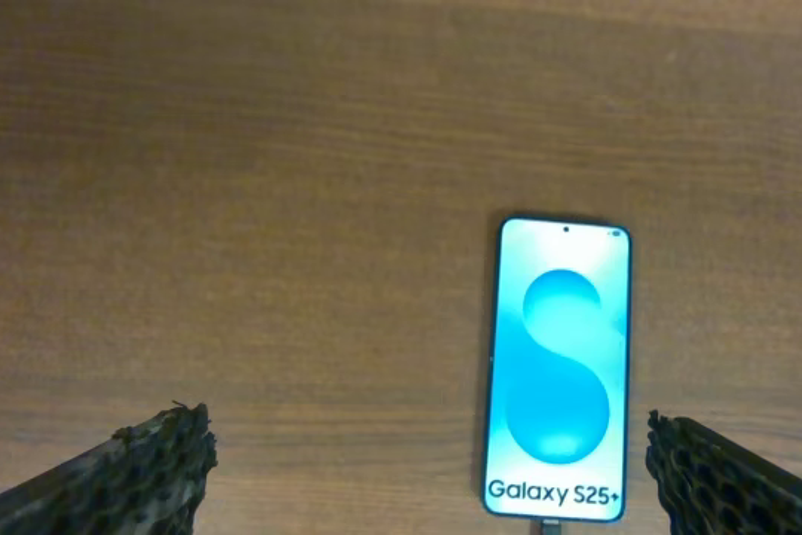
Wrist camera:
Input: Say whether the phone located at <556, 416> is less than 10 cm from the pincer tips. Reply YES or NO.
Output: NO.
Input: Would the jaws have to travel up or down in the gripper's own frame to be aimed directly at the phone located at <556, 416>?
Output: Down.
